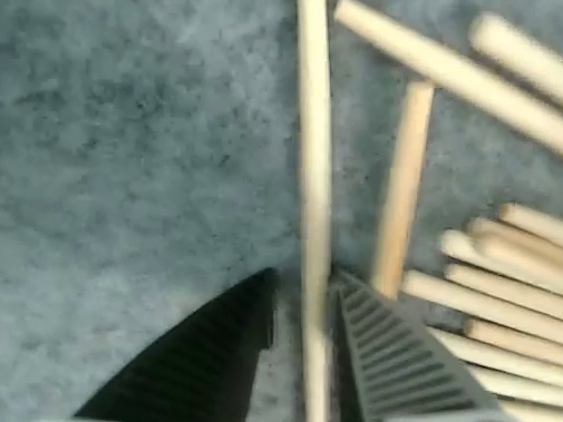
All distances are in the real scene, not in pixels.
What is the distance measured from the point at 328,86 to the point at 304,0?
0.048 feet

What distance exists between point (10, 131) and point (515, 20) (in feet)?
0.298

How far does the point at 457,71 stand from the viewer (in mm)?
81

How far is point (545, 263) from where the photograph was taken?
0.329 feet

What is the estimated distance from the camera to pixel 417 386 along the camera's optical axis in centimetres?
8.5

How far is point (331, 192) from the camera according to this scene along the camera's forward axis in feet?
0.324

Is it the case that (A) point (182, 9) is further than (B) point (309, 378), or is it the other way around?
(B) point (309, 378)

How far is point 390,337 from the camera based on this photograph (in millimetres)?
96

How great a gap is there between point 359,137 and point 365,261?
0.029 metres

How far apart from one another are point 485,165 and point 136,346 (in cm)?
9.1

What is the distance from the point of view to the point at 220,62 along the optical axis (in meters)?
0.086

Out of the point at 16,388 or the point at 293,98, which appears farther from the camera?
the point at 16,388

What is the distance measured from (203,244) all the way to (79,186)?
27 millimetres

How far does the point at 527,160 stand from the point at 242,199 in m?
0.055

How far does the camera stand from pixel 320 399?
0.128m

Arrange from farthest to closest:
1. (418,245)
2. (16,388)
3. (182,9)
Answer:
(16,388), (418,245), (182,9)

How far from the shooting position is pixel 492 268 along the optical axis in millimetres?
103

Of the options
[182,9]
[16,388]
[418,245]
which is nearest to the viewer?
[182,9]

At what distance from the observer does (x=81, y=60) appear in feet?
0.286

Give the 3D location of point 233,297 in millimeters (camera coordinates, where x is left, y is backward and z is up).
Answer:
(10, -110, -19)

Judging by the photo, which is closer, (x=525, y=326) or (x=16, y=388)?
(x=525, y=326)

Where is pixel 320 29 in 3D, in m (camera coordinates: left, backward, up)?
(-0.006, -0.079, 0.029)

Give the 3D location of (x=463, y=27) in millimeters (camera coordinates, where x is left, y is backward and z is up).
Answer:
(-30, -81, 30)
